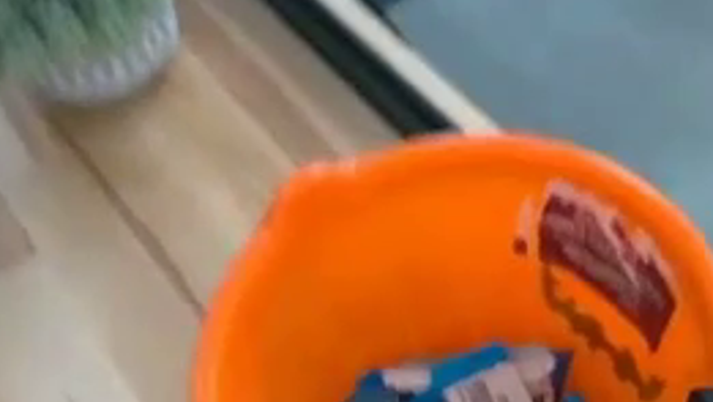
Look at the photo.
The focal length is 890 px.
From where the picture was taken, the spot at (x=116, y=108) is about 53.5 cm away.
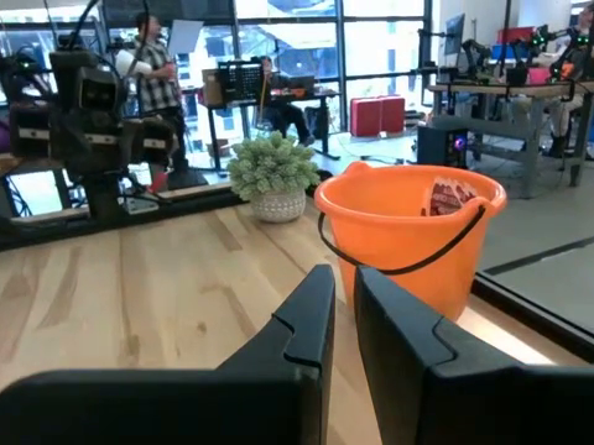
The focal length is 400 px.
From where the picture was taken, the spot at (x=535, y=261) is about 219.1 cm away.
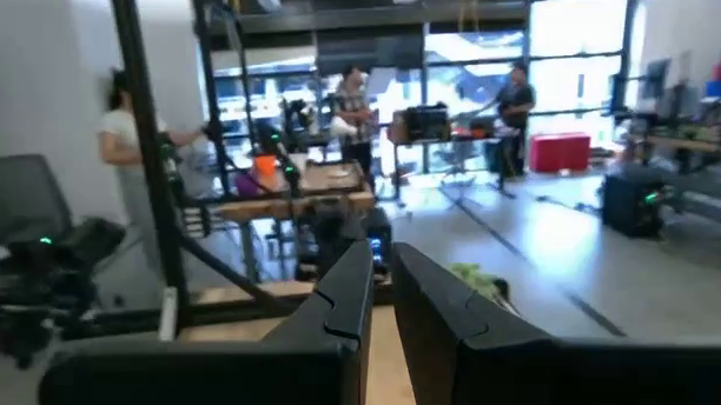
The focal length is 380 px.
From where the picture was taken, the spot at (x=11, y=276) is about 76.4 cm away.
